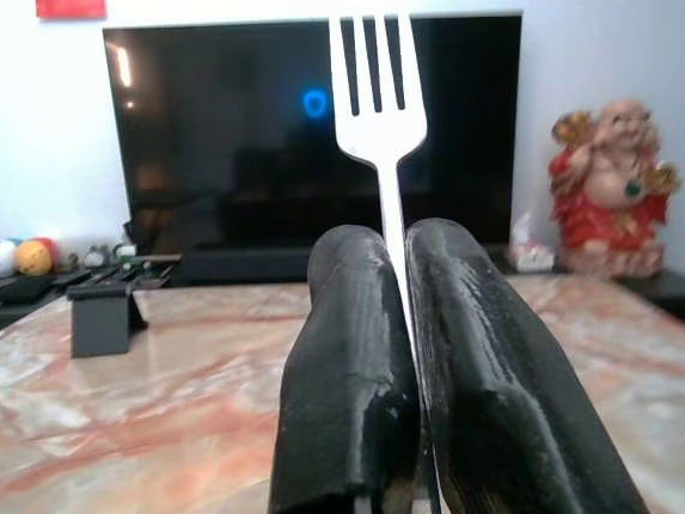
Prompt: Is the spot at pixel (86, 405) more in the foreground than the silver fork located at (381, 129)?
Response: no

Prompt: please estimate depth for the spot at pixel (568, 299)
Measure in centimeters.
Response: It's about 67.2 cm away.

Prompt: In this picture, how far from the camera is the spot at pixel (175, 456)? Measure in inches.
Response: Looks like 14.9 in.

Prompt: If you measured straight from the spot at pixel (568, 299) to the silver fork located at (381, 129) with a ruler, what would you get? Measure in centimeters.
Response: ~63.9 cm

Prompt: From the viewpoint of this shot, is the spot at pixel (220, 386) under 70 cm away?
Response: yes

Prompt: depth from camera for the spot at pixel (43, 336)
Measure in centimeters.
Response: About 63.6 cm from the camera.

